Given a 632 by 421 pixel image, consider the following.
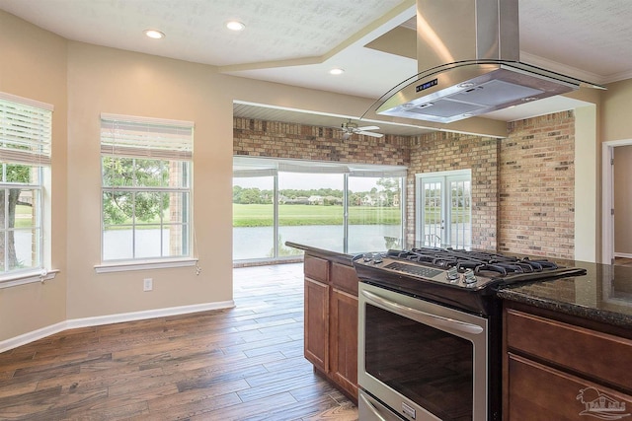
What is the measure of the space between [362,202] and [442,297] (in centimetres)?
694

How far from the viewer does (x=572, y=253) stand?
220 inches

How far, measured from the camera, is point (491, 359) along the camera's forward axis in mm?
1341

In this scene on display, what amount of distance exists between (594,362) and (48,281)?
4.11 meters

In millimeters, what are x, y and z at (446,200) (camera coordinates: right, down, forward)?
(2808, -212, 7875)

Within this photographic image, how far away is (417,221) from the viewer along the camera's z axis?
8516mm

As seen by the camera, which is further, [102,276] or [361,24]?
[102,276]

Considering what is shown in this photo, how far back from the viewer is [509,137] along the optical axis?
6.64m

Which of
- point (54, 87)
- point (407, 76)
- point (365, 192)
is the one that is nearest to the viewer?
point (54, 87)

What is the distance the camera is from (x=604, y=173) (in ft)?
16.6

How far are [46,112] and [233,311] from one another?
2714 mm

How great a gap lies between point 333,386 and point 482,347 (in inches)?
56.2

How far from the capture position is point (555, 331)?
1.17 m

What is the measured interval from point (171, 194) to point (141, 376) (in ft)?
6.76

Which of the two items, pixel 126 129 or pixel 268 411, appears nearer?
pixel 268 411

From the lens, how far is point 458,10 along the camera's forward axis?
1816 mm

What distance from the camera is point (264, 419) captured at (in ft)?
6.91

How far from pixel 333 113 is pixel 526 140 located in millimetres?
3629

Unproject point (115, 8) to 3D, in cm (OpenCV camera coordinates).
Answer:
(-166, -167, 303)

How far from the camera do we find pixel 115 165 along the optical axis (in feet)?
12.6

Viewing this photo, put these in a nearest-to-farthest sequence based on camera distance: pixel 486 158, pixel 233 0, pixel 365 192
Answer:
pixel 233 0 → pixel 486 158 → pixel 365 192

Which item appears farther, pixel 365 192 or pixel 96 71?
pixel 365 192

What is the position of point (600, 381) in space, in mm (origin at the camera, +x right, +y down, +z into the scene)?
(820, 491, 1056)
